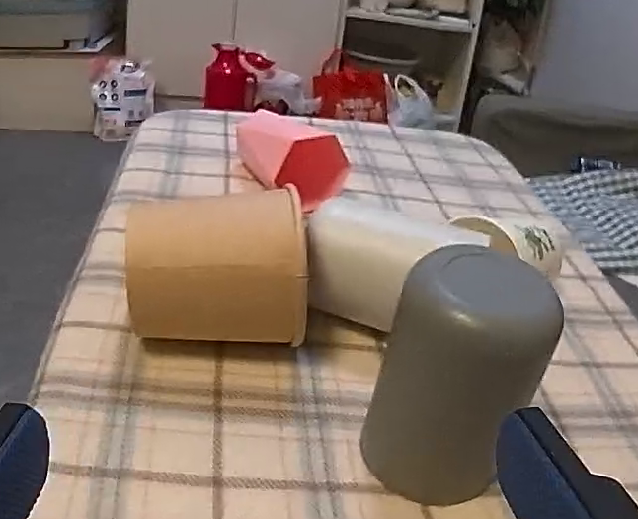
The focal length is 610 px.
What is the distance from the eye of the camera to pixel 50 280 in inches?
46.66

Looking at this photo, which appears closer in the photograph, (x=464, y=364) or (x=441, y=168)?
(x=464, y=364)

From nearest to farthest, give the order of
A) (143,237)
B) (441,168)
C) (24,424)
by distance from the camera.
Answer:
(24,424) → (143,237) → (441,168)

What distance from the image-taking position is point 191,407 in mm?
288

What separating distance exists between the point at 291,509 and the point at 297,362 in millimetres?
98

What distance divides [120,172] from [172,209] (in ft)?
0.744

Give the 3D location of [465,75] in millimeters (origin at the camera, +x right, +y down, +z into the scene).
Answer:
(538, -659, 2089)

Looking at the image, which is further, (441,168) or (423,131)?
(423,131)

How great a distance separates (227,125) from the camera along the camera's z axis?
62.2 centimetres

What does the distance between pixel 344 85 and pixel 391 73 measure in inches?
10.36

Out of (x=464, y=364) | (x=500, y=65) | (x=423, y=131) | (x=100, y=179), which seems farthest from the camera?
(x=500, y=65)

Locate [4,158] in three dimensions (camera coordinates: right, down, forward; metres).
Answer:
(-0.944, -0.303, 1.642)

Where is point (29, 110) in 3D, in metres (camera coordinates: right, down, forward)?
(-0.959, -0.497, 1.819)

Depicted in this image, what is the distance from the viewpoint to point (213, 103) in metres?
1.676

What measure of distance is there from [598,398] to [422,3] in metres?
1.983

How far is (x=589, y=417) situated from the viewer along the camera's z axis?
31.9 centimetres

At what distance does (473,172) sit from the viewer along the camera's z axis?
60.4 cm

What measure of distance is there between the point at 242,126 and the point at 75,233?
974 mm

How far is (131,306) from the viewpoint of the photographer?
289 mm

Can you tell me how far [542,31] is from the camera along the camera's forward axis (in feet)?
6.933

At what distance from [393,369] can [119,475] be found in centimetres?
12.7

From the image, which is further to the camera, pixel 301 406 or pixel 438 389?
pixel 301 406

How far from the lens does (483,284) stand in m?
0.233
